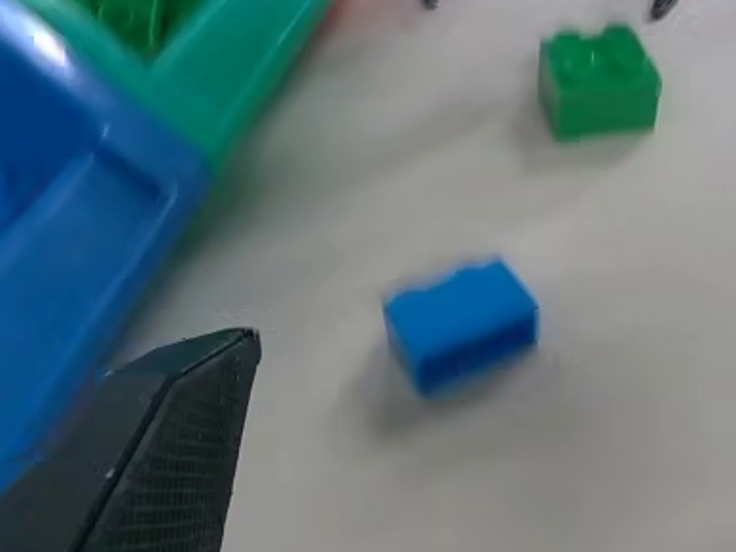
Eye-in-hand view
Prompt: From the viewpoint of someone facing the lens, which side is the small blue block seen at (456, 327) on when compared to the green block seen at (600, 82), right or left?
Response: right

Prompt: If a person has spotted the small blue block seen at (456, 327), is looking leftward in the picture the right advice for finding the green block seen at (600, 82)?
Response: no

